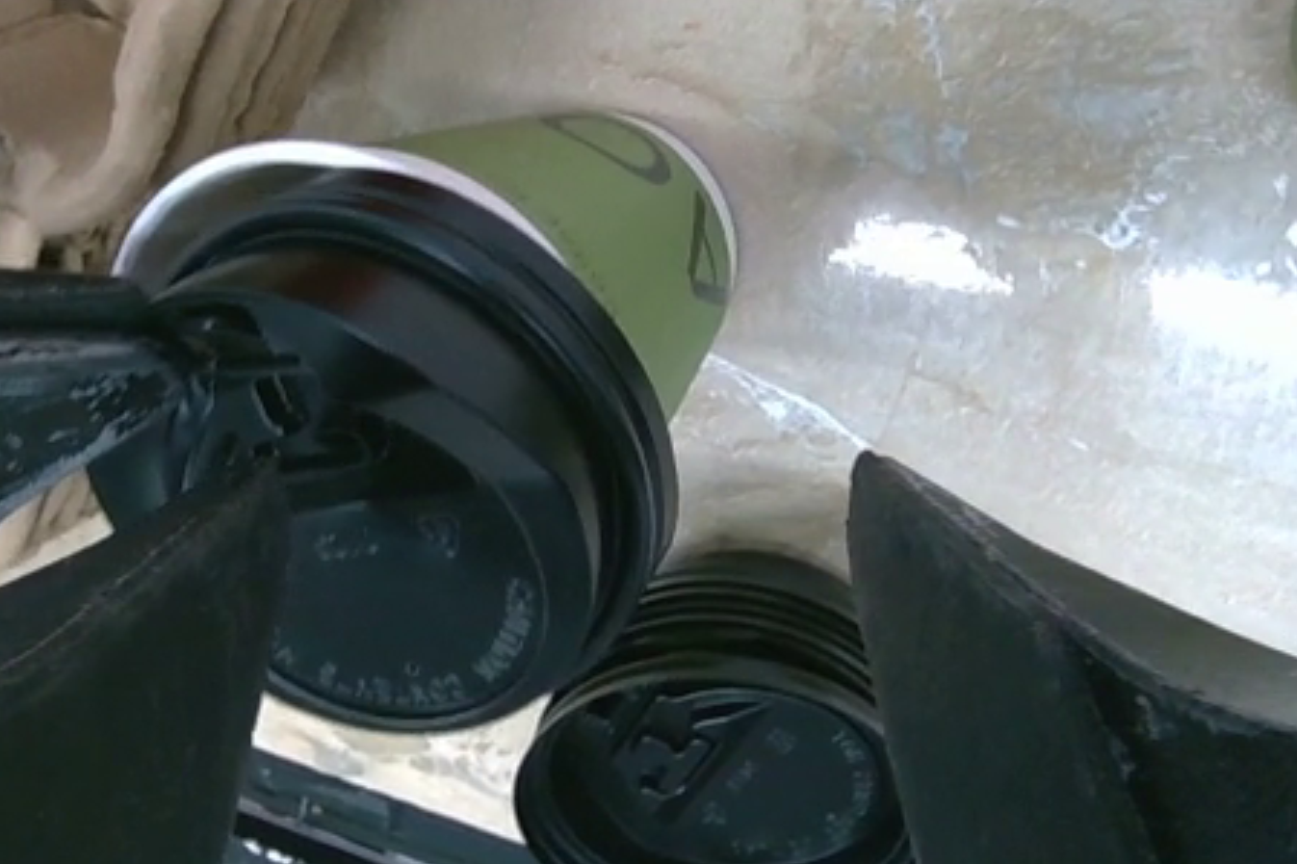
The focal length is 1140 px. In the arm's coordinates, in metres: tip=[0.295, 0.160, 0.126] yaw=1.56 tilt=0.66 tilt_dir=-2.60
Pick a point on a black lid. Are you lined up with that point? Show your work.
Black lid: pixel (478, 455)
Spot straight below the gripper: (564, 480)
Gap right in the picture ≈ -0.006 m
Gap up in the picture ≈ 0.007 m
Picture right, in the arm's axes = (cos(yaw), sin(yaw)) = (cos(1.56), sin(1.56)) = (0.011, 1.000)
Picture up, in the arm's axes = (-sin(yaw), cos(yaw)) = (-1.000, 0.011)
Move = gap right · picture right + gap up · picture up = -0.006 · (0.011, 1.000) + 0.007 · (-1.000, 0.011) = (-0.007, -0.006) m
Goal = tip + move = (0.295, 0.160) + (-0.007, -0.006) = (0.288, 0.154) m
Length of the move = √((-0.007)² + (-0.006)²) = 0.009 m
Lined up (within 0.02 m)? 0.009 < 0.02, so yes
